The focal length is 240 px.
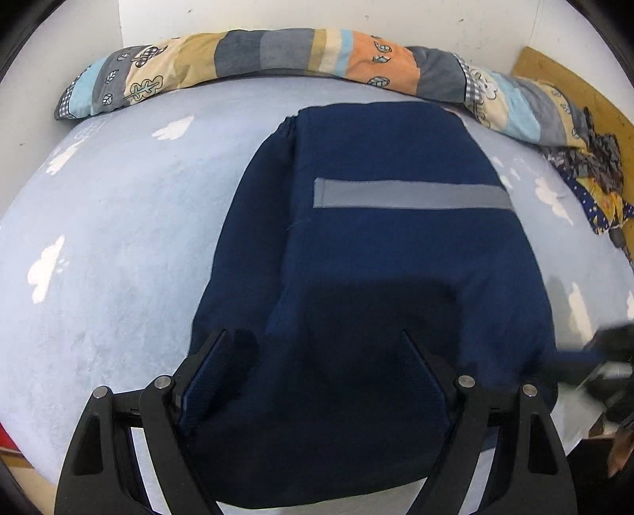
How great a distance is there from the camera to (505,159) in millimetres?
371

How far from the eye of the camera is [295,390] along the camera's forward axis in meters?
0.116

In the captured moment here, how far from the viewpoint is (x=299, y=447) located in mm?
100

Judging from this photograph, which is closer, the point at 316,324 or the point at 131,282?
the point at 316,324

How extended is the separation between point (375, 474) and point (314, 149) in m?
0.240

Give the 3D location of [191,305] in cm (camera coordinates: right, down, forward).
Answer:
(-10.2, 3.1, 17.9)

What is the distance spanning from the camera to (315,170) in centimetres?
18.8

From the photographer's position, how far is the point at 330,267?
15.2 centimetres

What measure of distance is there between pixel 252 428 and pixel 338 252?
0.385 ft

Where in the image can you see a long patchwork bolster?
[277,51]

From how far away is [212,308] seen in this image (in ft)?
0.463

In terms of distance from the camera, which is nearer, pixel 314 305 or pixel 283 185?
pixel 314 305

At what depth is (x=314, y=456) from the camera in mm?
98

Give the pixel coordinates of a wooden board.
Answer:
(554, 79)

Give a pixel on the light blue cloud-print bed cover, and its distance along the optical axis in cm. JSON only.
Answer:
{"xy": [118, 237], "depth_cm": 20.6}

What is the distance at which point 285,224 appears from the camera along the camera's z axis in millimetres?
173

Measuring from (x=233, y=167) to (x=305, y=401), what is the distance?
0.262 meters

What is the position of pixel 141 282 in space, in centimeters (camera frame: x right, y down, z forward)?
(-16.2, 1.4, 18.4)

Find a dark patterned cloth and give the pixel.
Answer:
(595, 174)

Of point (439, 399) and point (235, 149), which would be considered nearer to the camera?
point (439, 399)

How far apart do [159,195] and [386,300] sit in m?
0.272

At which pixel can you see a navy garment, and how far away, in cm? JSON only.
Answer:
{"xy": [376, 245], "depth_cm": 15.8}
